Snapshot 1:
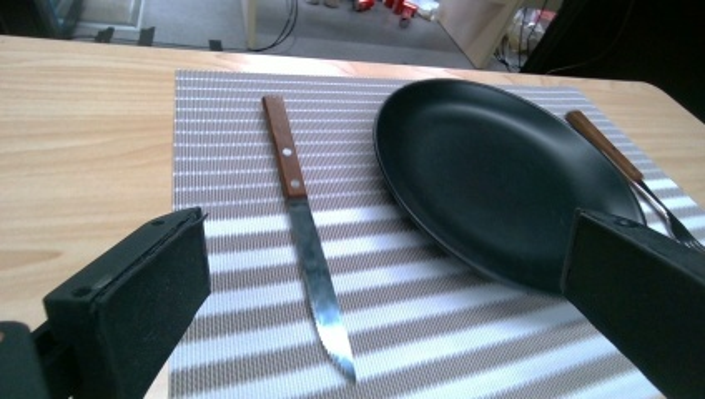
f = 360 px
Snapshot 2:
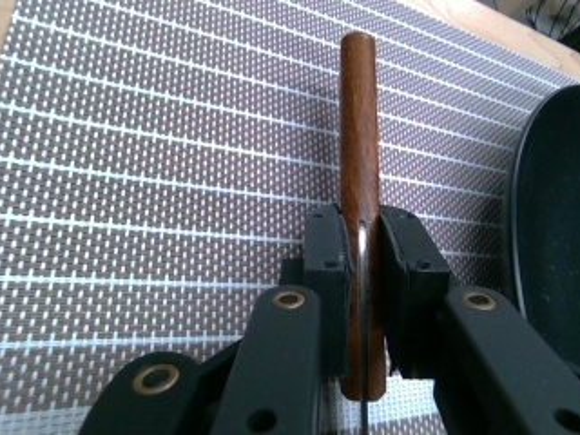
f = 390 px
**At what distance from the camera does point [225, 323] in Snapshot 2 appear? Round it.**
10 cm.

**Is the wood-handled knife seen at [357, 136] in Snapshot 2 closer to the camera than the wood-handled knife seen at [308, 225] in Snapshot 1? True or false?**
True.

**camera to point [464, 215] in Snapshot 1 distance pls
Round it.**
25 cm.

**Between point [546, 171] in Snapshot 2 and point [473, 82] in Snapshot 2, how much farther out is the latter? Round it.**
3 cm.

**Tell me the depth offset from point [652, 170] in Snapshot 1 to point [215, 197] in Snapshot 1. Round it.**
-14 cm.

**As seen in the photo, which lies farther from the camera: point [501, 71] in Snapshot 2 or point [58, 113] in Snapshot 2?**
Point [501, 71] in Snapshot 2.

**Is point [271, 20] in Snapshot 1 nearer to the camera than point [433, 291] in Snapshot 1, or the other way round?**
Point [433, 291] in Snapshot 1.

